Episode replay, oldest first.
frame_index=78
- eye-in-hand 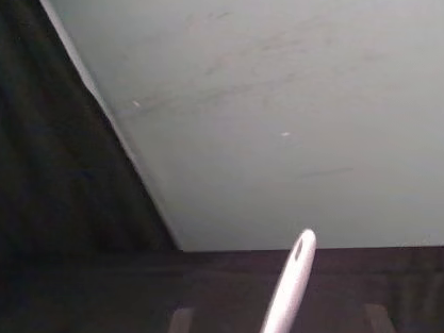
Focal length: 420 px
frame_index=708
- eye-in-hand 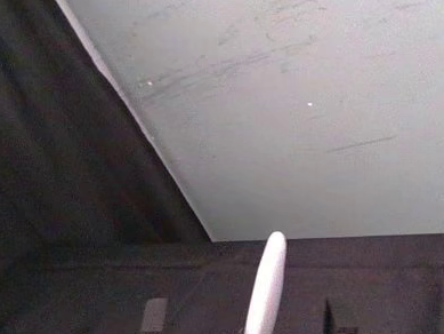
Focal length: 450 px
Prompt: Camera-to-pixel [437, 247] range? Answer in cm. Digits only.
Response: 36.4

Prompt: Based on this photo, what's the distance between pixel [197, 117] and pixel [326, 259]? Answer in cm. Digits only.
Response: 53.4

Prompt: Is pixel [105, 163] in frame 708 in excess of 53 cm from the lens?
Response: Yes

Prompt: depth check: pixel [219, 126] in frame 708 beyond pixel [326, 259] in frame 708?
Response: Yes

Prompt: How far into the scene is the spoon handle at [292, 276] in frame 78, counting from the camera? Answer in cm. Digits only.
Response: 17.8

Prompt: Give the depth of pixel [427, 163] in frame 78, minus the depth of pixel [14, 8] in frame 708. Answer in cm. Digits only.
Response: -19.5

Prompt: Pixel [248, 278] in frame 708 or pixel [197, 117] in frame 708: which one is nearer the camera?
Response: pixel [248, 278] in frame 708

